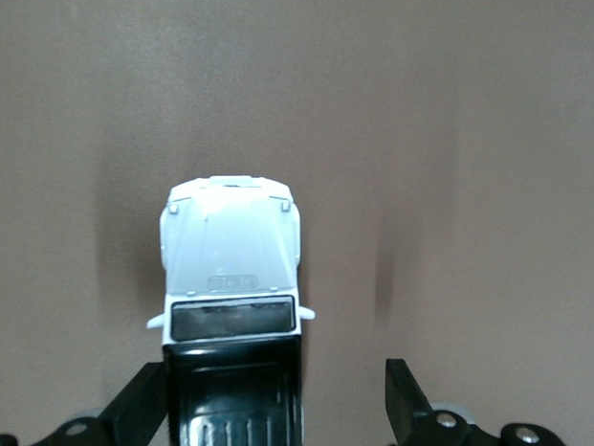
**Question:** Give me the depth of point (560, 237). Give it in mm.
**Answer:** Approximately 185 millimeters.

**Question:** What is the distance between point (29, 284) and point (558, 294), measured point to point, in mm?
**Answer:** Approximately 248 millimeters.

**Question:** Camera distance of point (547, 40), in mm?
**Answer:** Approximately 172 millimeters.

